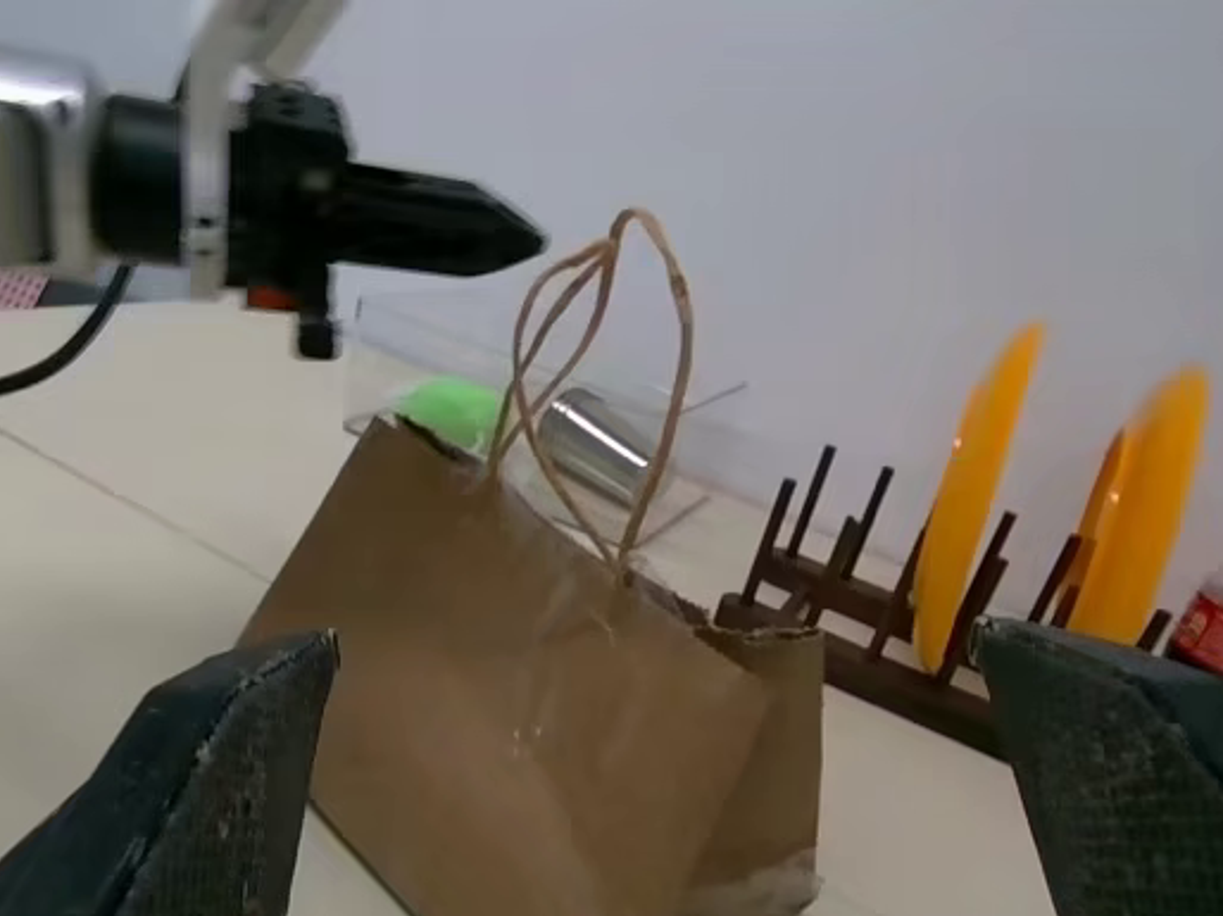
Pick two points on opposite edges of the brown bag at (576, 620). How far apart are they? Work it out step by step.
Physical size: about 20.7 cm
Edges: (409, 427), (814, 894)
Apparent size = sqrt((814 - 409)^2 + (894 - 427)^2) = 618 px
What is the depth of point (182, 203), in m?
0.270
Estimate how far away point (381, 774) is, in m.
0.303
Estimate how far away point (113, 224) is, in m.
0.271
